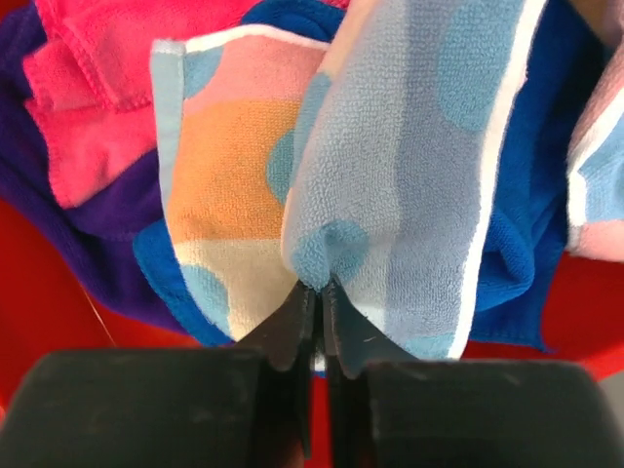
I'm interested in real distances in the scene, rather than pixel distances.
Between pixel x=553, y=109 and pixel x=89, y=222, the distance is 9.4 in.
The picture puts pixel x=553, y=109 at a depth of 6.8 in.
In terms of distance to the camera, between pixel x=529, y=105 and pixel x=89, y=222 the larger belongs to pixel x=89, y=222.
The estimated depth of pixel x=128, y=132 from the camera is 7.4 in.
Relative to the camera, pixel x=593, y=138 sits at a depth of 5.3 in.
Pixel x=562, y=259 sits 8.5 in from the camera.
